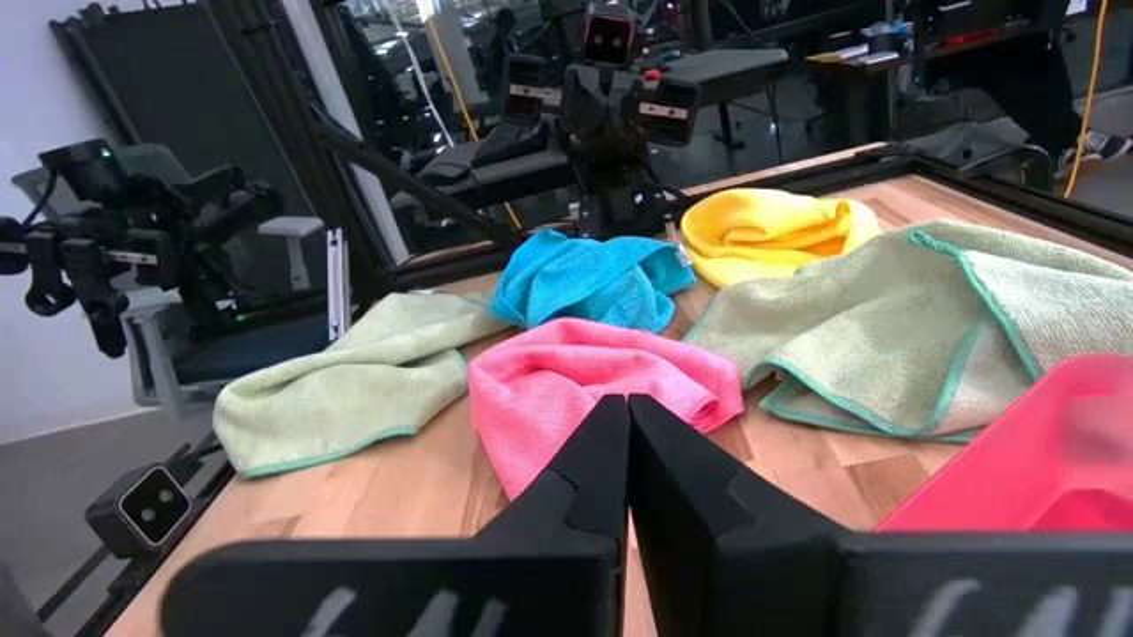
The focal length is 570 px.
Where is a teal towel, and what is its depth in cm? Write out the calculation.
Location: (604, 282)
Endpoints: (502, 278), (691, 283)
Apparent span = √((691 - 502)² + (283 - 278)²) = 189 px
True span ≈ 18.8 cm
Depth = focal length · true span / apparent span = 570 · 18.8 / 189 = 56.7 cm
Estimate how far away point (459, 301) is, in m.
0.627
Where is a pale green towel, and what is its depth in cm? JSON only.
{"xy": [914, 328], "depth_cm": 37.4}
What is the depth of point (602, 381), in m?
0.409
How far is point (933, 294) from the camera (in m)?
0.391
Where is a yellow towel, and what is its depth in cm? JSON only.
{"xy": [756, 232], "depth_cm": 56.3}
